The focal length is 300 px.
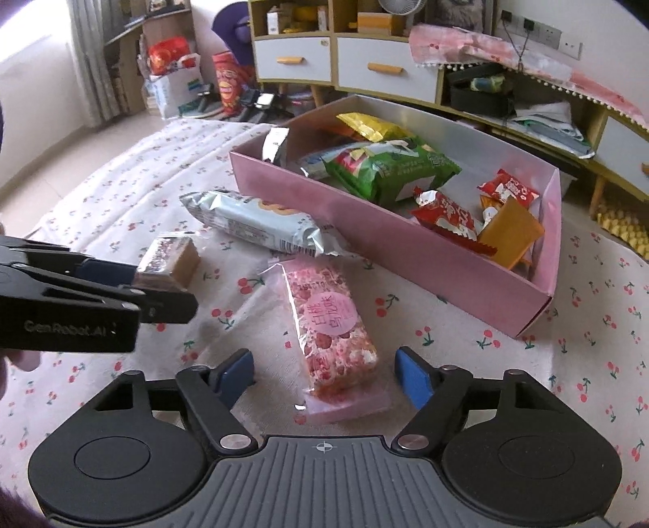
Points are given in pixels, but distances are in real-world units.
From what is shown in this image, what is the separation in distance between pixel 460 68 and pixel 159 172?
86.6 cm

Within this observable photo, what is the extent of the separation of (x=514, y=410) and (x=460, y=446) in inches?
0.83

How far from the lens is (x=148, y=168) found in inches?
12.68

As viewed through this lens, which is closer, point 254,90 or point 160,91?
point 254,90

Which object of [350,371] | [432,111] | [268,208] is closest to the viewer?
[350,371]

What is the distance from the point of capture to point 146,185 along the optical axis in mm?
290

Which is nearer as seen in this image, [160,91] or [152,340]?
[152,340]

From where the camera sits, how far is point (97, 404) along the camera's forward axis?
0.200ft

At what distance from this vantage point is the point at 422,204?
0.643 feet

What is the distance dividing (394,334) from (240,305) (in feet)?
0.31

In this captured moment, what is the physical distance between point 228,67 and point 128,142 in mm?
752

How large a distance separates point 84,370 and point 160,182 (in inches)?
8.76

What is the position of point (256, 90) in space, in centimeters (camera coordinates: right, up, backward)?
(-30.3, 82.8, -111.4)

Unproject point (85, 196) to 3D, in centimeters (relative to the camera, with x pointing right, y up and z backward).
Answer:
(-32.0, 11.1, -29.8)

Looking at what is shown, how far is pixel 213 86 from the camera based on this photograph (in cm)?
133.5

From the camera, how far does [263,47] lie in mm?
930

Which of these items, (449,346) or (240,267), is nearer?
(449,346)

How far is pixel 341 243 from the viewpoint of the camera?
0.18m

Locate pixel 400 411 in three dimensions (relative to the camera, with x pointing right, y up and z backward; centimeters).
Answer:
(3.7, -6.6, -13.9)

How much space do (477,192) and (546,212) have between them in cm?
7.2

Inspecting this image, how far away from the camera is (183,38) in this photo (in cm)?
117.3

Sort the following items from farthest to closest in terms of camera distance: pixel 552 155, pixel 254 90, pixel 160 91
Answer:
pixel 160 91 → pixel 254 90 → pixel 552 155

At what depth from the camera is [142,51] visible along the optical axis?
117.1cm
